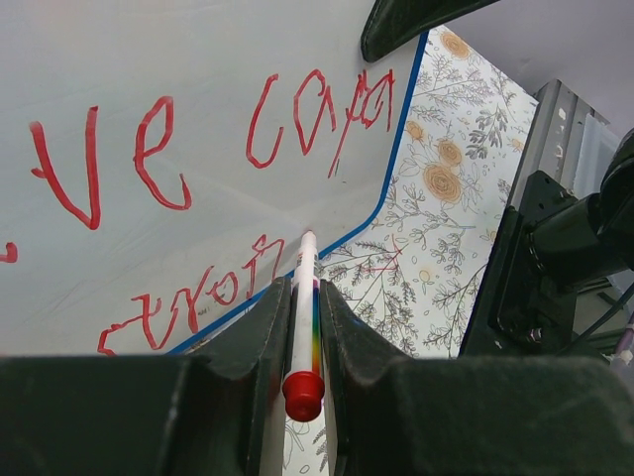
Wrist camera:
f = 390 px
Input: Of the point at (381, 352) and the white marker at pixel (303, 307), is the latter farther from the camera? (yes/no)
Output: yes
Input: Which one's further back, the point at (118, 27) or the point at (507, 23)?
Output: That would be the point at (507, 23).
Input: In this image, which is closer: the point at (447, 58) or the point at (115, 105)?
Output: I'd say the point at (115, 105).
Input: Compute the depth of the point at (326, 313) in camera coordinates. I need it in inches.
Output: I'd say 4.1 inches.
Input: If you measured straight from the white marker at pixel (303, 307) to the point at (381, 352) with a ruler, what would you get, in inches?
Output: 1.9 inches
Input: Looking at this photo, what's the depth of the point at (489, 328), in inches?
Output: 11.4 inches or so.
